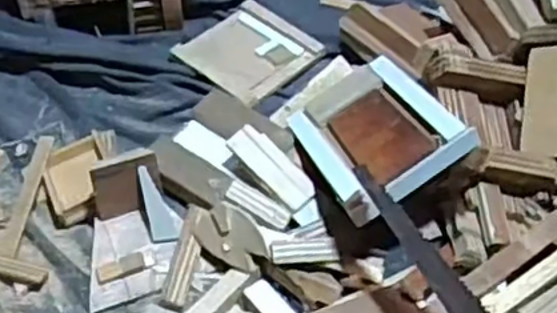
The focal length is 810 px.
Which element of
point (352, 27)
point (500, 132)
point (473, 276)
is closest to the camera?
point (473, 276)

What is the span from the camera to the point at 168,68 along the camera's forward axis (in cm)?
76.1

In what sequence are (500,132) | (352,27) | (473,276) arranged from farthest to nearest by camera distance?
(352,27), (500,132), (473,276)

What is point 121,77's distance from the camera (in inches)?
29.58

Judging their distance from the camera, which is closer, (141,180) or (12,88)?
(141,180)

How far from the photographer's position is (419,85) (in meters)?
0.66

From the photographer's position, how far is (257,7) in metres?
0.82

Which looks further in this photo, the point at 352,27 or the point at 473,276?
the point at 352,27

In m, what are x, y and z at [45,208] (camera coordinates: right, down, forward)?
(-0.196, 0.044, 0.673)

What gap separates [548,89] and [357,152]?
16.5 cm

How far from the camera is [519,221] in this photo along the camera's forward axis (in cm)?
63.9

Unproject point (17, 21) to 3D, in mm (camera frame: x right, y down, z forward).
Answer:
(-250, -129, 760)

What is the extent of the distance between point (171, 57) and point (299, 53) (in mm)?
123

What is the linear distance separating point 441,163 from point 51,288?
316mm

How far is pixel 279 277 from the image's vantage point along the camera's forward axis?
0.62 metres

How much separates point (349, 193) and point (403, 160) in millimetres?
45

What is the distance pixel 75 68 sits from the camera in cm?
74.5

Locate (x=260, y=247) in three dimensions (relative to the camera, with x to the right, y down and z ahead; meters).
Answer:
(-0.014, 0.069, 0.616)

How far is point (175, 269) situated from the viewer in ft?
2.07

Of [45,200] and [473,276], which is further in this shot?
[45,200]

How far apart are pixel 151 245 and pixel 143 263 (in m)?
0.02

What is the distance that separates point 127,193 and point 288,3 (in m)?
0.29

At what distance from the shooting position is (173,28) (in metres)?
0.82
